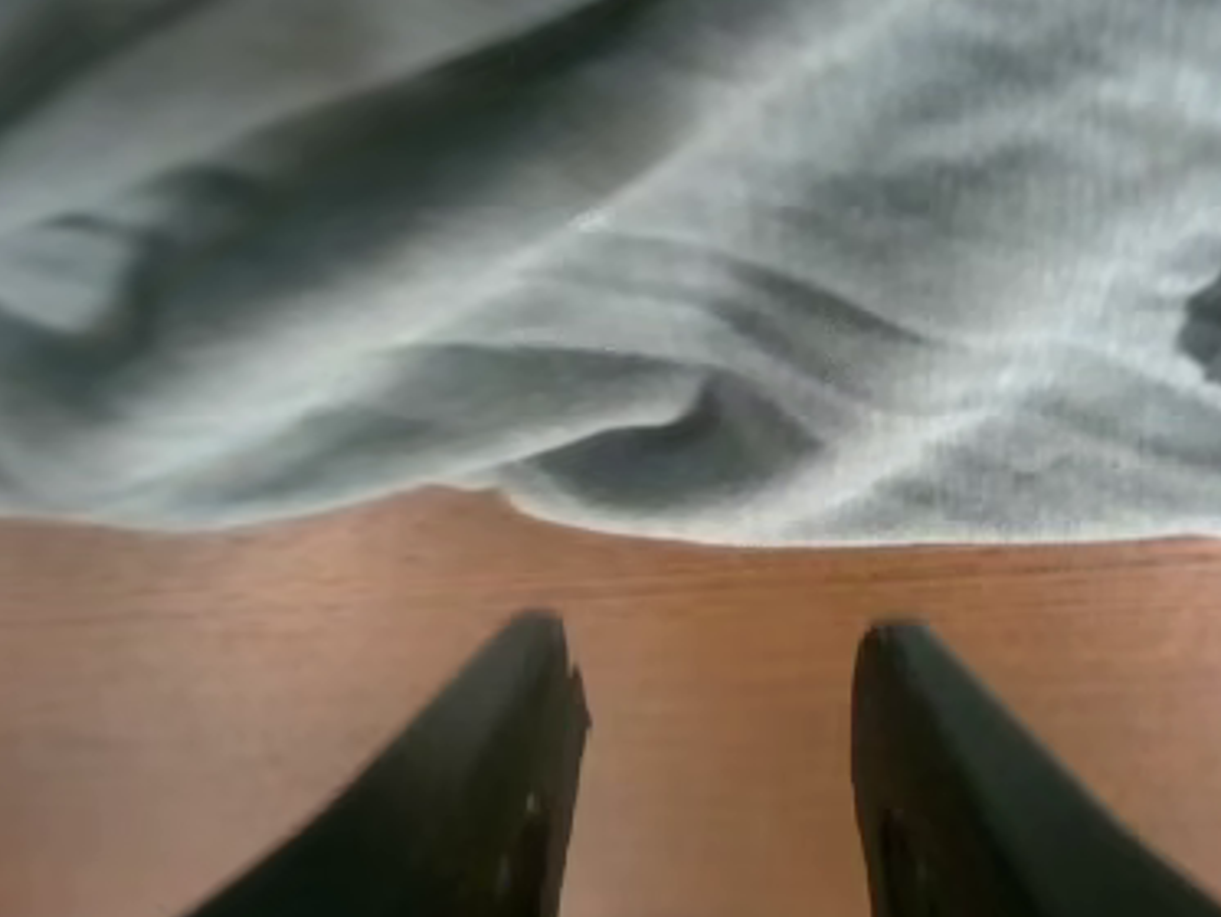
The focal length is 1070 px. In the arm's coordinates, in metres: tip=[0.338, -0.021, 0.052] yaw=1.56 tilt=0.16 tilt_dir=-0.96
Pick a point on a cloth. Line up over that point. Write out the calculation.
Cloth: pixel (744, 165)
Spot straight below the gripper: (776, 379)
Error right in the picture ≈ -0.004 m
Error up in the picture ≈ 0.033 m
Picture right, in the arm's axes = (cos(yaw), sin(yaw)) = (cos(1.56), sin(1.56)) = (0.011, 1.000)
Picture up, in the arm's axes = (-sin(yaw), cos(yaw)) = (-1.000, 0.011)
Move = error right * picture right + error up * picture up = -0.004 * (0.011, 1.000) + 0.033 * (-1.000, 0.011) = (-0.033, -0.004) m
Target = tip + move = (0.338, -0.021) + (-0.033, -0.004) = (0.305, -0.025) m
Length of the move = sqrt((-0.033)^2 + (-0.004)^2) = 0.033 m
Lined up before moving (within 0.02 m)? 0.033 >= 0.02, so no
